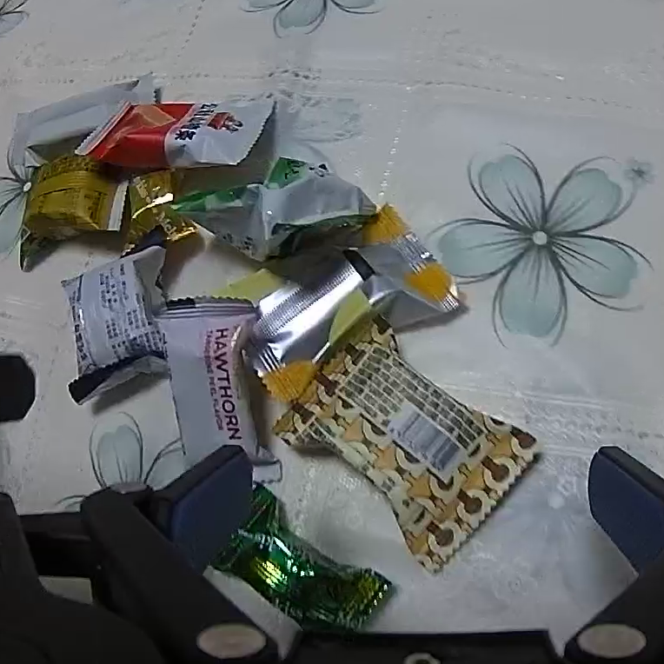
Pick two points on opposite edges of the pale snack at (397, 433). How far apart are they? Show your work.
True size ≈ 7.0 cm
Endpoints: (321, 369), (490, 511)
Size in pixels = √((490 − 321)² + (511 − 369)²) = 221 px
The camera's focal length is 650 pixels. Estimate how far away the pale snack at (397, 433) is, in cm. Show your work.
Depth = focal length × true size / size in pixels = 650 × 7.0 / 221 = 20.6 cm
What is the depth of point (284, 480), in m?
0.210
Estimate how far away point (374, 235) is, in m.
0.232
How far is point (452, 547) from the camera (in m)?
0.191
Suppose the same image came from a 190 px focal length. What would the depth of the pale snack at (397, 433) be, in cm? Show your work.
Depth = focal length × true size / size in pixels = 190 × 7.0 / 221 = 6.0 cm
